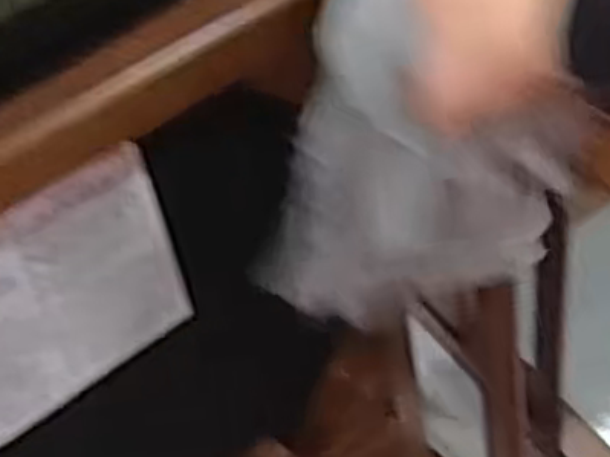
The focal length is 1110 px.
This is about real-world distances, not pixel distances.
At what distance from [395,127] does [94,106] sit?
0.124 metres

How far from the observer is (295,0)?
1.680ft

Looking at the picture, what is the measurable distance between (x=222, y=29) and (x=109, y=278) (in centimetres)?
15.5

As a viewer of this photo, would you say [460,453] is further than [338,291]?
Yes

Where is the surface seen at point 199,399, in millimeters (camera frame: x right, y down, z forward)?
(-78, 129, 847)

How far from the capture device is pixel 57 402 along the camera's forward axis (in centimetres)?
60.9

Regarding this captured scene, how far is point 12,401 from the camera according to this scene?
58.9 centimetres

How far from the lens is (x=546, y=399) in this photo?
811mm

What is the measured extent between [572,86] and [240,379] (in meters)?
0.530

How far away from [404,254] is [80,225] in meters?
0.157

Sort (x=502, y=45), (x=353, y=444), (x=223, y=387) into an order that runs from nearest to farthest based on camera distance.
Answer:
(x=502, y=45), (x=353, y=444), (x=223, y=387)

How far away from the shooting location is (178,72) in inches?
19.34

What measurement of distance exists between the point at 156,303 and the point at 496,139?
24.3cm

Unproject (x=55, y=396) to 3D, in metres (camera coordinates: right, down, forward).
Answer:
(-0.130, 0.089, 0.607)

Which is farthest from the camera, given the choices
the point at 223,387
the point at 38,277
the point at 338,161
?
the point at 223,387

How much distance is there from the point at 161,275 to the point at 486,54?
26.9cm

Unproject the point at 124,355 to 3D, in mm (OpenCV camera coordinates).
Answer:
(-97, 69, 621)

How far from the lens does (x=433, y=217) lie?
50.6cm

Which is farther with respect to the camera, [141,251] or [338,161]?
[141,251]

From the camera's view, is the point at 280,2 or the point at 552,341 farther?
the point at 552,341

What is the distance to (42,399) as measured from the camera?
600 mm

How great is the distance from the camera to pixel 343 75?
0.483 meters

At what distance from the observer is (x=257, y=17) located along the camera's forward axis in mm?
505
